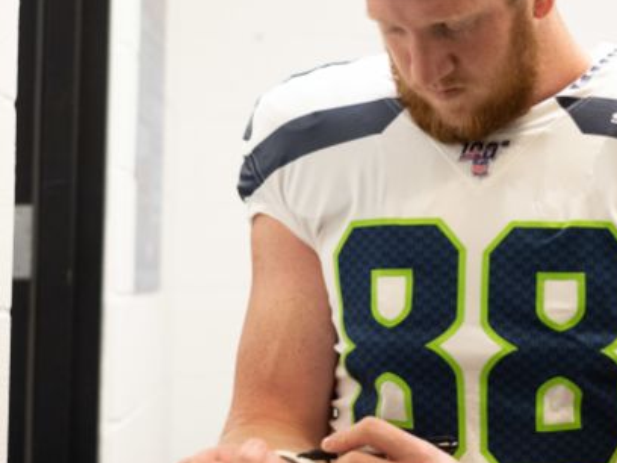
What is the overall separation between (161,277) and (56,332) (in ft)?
3.31

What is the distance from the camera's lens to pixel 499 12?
1.42 meters

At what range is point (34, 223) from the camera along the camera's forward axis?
2397mm

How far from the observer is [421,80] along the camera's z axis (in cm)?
143

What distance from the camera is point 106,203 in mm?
2404

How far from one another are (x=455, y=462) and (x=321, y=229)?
341 millimetres

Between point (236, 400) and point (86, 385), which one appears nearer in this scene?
point (236, 400)

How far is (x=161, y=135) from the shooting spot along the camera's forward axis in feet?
11.0

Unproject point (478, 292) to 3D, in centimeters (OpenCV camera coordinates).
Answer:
(17, 6, 139)

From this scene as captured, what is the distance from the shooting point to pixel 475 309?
139 centimetres

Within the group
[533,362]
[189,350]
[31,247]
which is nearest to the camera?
[533,362]

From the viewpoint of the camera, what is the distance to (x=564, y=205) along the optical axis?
1386 mm

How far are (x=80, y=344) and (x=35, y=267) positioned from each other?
0.15 m

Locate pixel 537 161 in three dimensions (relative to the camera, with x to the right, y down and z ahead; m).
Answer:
(0.24, -0.07, 1.40)

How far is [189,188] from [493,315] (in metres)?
2.38

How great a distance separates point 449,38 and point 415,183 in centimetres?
16

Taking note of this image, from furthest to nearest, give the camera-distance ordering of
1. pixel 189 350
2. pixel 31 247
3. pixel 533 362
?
1. pixel 189 350
2. pixel 31 247
3. pixel 533 362

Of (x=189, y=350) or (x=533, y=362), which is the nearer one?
(x=533, y=362)

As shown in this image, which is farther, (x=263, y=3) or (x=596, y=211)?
(x=263, y=3)

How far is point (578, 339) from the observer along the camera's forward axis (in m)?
1.36

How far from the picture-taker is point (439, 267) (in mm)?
1405

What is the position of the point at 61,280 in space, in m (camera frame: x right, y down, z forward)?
(-0.42, 0.08, 2.39)

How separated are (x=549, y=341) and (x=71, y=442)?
129 centimetres
